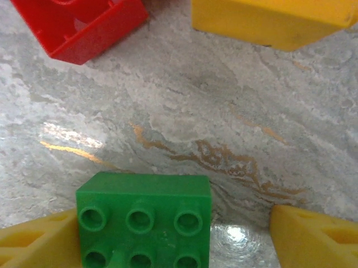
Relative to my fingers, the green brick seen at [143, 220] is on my left.
